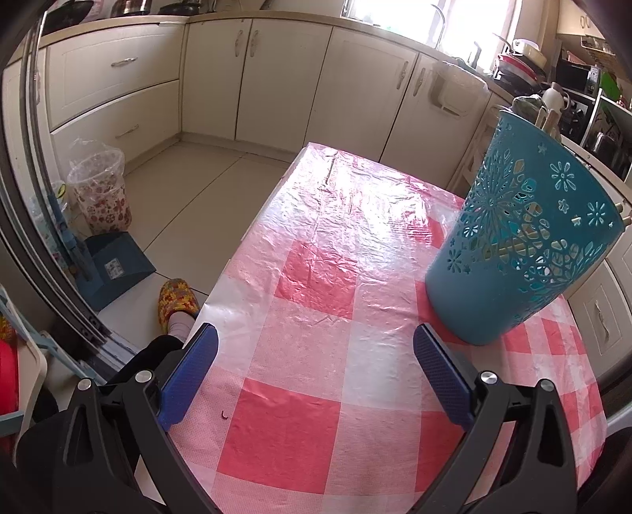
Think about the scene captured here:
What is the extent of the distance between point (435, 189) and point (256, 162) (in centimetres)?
99.6

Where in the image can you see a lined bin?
(100, 189)

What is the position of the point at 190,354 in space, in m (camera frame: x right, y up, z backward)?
(-0.049, -0.039, -0.083)

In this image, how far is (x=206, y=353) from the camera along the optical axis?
0.314 feet

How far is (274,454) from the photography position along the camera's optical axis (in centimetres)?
8.9

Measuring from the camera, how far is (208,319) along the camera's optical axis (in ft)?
0.42

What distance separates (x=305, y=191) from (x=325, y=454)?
0.733 ft

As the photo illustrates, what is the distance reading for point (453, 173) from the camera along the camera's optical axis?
99.8 cm

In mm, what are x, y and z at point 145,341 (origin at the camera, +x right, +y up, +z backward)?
(-420, -211, -474)

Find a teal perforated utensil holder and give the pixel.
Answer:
(525, 237)

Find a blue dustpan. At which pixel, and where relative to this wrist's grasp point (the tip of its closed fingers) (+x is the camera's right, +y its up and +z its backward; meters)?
(115, 265), offset (-0.611, 0.008, -0.432)

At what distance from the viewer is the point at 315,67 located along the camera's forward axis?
2.656ft

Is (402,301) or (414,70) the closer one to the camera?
(402,301)

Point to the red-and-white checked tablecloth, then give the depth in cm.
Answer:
(316, 315), 15.3 cm

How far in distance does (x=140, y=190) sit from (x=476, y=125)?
1.52m

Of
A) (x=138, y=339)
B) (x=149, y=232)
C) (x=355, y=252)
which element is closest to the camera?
(x=355, y=252)

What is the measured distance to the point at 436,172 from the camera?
1.02 m

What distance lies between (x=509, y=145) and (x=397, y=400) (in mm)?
169

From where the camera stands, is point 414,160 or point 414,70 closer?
point 414,70

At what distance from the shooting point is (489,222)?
0.12 m

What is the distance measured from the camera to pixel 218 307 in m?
0.14
